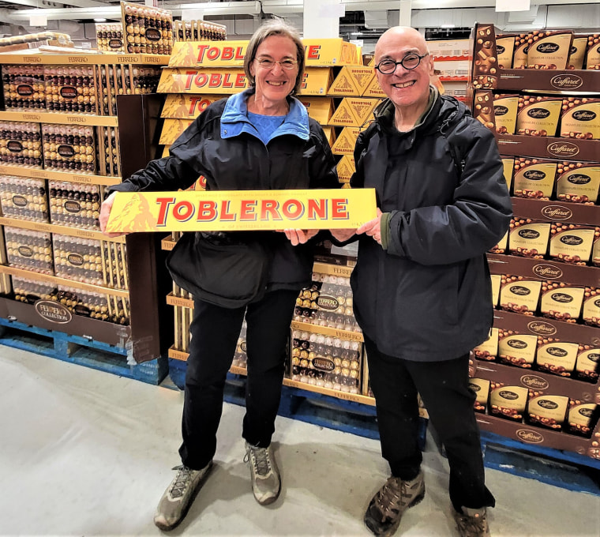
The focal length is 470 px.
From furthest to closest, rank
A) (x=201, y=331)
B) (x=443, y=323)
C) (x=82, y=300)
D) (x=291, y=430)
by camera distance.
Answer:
(x=82, y=300) → (x=291, y=430) → (x=201, y=331) → (x=443, y=323)

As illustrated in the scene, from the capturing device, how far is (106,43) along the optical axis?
3875 millimetres

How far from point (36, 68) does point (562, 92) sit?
3.12 metres

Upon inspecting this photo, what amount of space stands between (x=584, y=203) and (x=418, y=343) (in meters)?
1.14

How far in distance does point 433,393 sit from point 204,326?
3.23 feet

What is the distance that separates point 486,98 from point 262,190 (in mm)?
1149

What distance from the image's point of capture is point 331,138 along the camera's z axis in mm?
2713

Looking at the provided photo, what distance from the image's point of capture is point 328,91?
2652 millimetres

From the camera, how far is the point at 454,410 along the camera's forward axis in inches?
73.0

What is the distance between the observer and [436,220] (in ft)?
5.07

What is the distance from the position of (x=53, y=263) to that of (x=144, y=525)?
80.4 inches

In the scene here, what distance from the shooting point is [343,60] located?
2.66 metres

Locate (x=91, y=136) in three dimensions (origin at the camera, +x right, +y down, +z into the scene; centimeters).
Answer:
(-133, -85, 304)

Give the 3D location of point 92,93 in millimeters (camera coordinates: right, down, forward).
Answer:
(-1311, -1106, 2996)

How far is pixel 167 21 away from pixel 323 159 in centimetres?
211

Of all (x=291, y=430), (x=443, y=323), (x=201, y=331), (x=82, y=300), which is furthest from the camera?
(x=82, y=300)

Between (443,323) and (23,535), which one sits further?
(23,535)

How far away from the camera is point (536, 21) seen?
1119cm

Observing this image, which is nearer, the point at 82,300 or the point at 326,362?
the point at 326,362

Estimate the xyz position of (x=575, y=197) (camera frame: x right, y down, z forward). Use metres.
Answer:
(1.27, -0.33, 2.19)

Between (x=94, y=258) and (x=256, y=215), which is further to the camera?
(x=94, y=258)

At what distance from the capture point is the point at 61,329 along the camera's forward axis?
3404 millimetres

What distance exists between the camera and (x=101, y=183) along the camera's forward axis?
2986 millimetres
